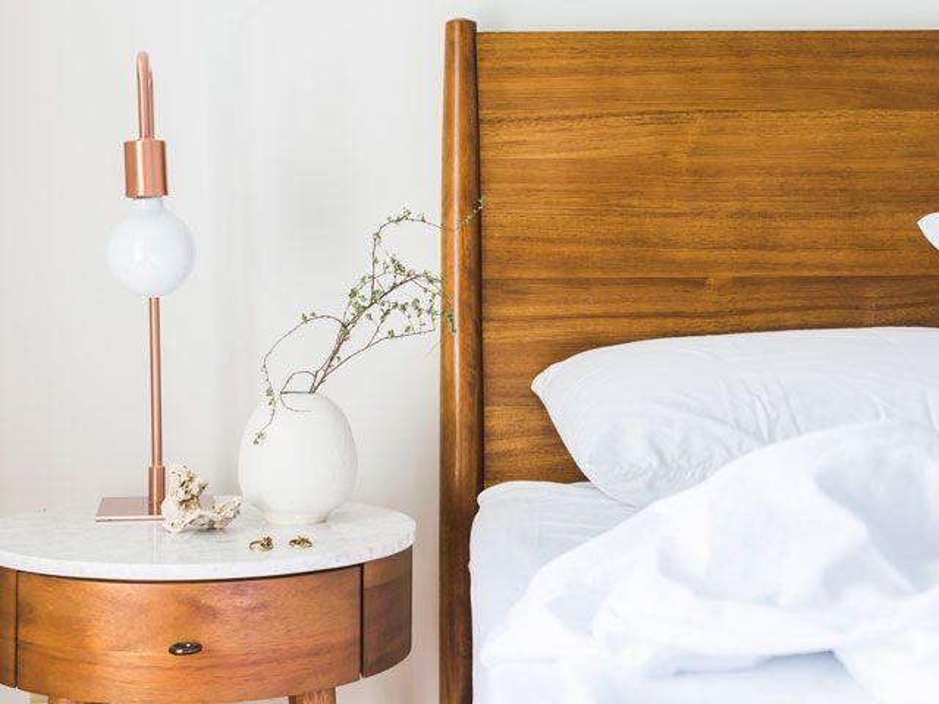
The branch with small leaves near (x=371, y=313) is at a depth of 2.6 m.
From the lens, the copper lamp stem near (x=156, y=415) is about 2.3 m away.
Measured in 3D, the distance from the white ceramic vase near (x=298, y=459) to the copper lamp stem near (x=156, y=415) is 0.2 m.
A string stretched from the copper table lamp near (x=148, y=276) to the branch with small leaves near (x=371, y=313) would measure 0.4 m.
In this image, the depth of the surface at (x=779, y=297) is roughly 2.5 m.
The direct distance between the surface at (x=812, y=320) and the surface at (x=72, y=85) works out to 1.0 m.
